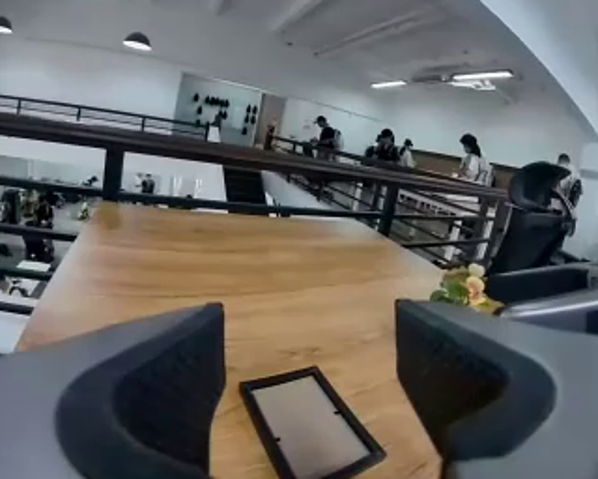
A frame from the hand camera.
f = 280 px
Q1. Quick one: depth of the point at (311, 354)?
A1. 43.7 centimeters

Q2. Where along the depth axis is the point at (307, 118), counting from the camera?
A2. 543.9 centimeters

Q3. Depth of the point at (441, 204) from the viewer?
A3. 266.0 centimeters

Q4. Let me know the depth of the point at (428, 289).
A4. 71.5 centimeters

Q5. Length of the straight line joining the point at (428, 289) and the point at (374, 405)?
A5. 43.5 centimeters

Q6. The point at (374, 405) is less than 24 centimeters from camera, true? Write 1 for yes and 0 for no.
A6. 0

